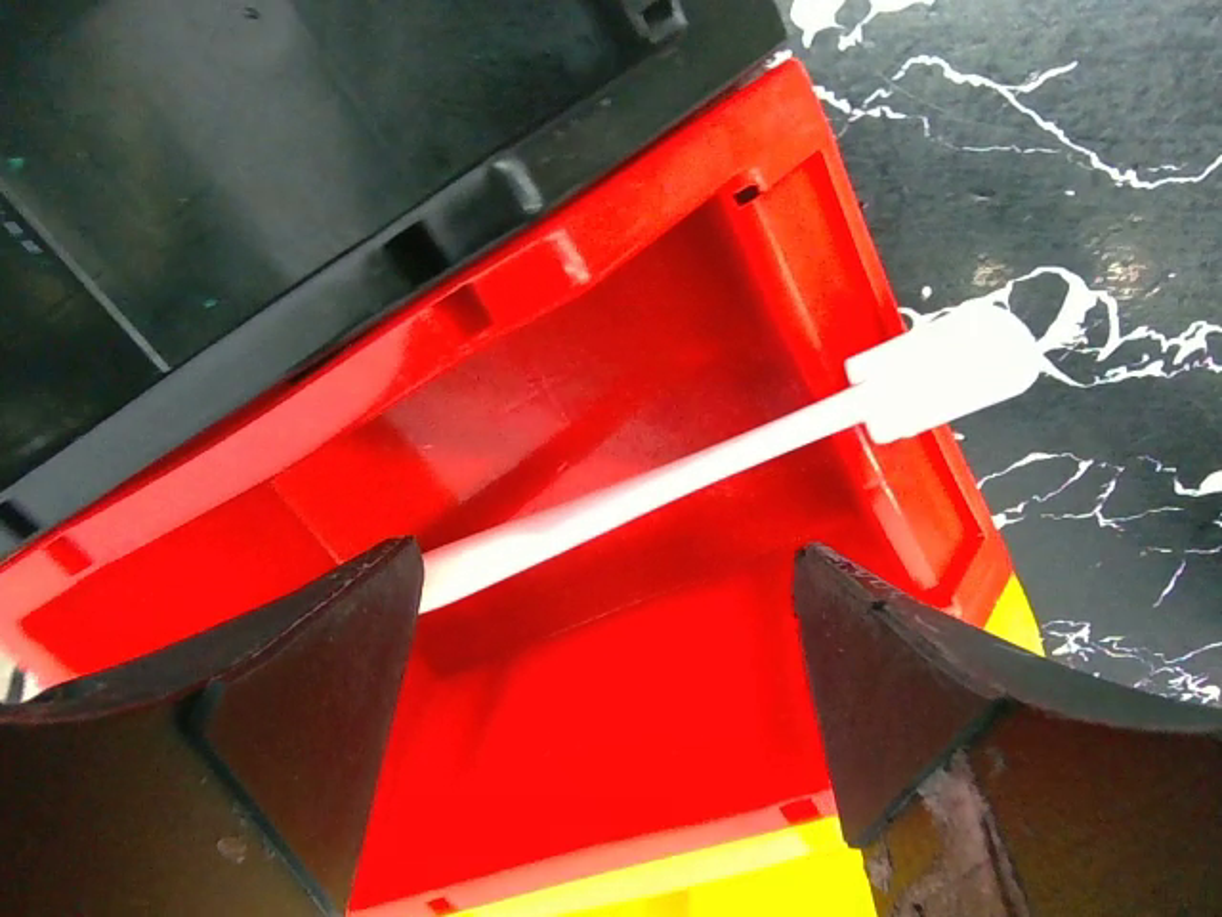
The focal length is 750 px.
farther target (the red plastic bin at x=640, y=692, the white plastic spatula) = red plastic bin
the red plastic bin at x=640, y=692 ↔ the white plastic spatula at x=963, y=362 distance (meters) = 0.112
